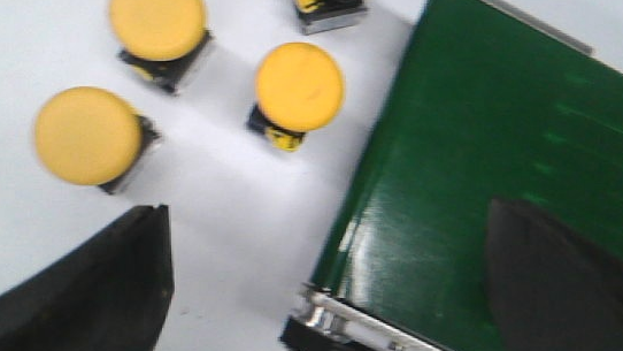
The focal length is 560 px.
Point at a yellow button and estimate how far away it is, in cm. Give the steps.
Position in the image: (89, 131)
Opposite edges: (87, 88), (87, 184)
Apparent size = 184 - 88 = 96 px
Actual size: about 3.7 cm
Distance from the camera = focal length * actual size / apparent size = 560 * 3.7 / 96 = 21.6 cm
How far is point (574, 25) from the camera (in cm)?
35.0
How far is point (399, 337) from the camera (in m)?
0.230
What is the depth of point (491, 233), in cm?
12.1
